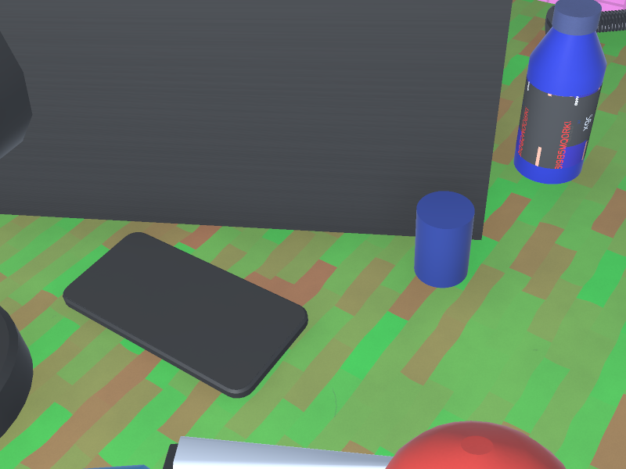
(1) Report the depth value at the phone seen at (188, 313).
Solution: 47.5 centimetres.
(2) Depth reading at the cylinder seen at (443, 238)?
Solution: 45.5 centimetres.
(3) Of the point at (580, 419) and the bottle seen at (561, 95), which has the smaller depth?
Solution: The point at (580, 419).
